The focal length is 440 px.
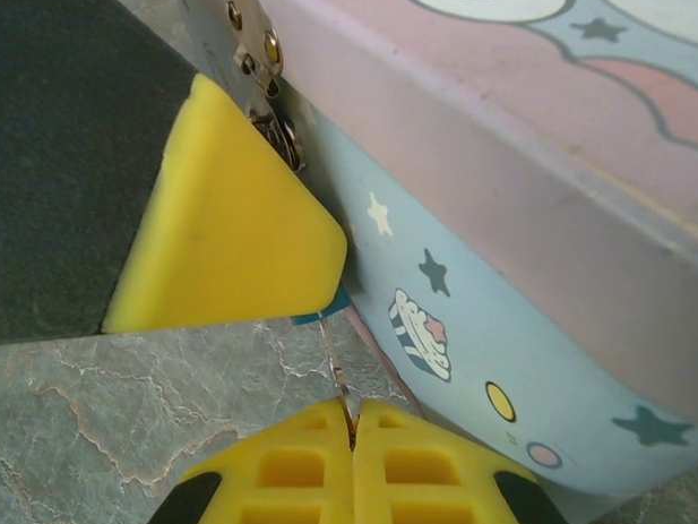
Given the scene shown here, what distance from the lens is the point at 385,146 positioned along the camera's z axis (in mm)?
55

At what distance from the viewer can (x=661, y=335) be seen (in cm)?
3.5

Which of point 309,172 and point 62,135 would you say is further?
point 309,172

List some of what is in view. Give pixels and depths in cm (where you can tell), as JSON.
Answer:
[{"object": "padlock", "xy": [338, 303], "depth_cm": 8.9}, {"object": "thin silvery key", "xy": [337, 368]}]

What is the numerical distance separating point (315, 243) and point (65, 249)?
0.037 meters

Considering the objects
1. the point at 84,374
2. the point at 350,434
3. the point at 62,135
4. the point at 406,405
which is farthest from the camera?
the point at 84,374

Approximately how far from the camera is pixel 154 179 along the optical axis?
0.057 meters

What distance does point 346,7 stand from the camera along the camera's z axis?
5.4 cm

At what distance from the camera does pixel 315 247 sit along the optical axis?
76 mm

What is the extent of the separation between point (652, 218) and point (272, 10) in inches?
2.35

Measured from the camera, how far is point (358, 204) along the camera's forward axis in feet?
0.238

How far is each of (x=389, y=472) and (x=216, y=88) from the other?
64 mm

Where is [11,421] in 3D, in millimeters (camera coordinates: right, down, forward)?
(-178, 84, 236)

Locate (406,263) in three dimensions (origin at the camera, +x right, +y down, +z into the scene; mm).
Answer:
(9, 0, 67)

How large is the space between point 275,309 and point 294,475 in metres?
0.028

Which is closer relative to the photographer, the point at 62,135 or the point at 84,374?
the point at 62,135

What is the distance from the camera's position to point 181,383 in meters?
0.199

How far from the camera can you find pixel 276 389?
177 millimetres
